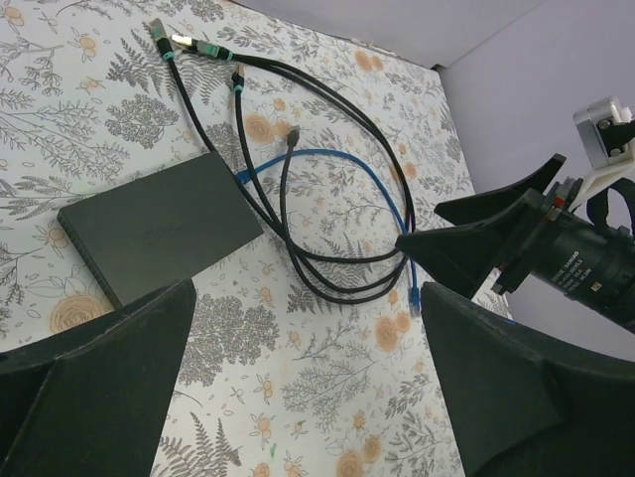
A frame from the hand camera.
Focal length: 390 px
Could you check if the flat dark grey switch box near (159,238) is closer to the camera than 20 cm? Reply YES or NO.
NO
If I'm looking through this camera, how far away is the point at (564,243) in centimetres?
28.1
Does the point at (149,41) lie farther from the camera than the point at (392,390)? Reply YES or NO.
NO
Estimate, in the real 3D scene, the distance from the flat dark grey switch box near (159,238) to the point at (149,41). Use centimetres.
22.8
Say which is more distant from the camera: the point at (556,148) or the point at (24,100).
point at (556,148)
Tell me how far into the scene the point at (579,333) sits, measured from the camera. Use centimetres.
71.2
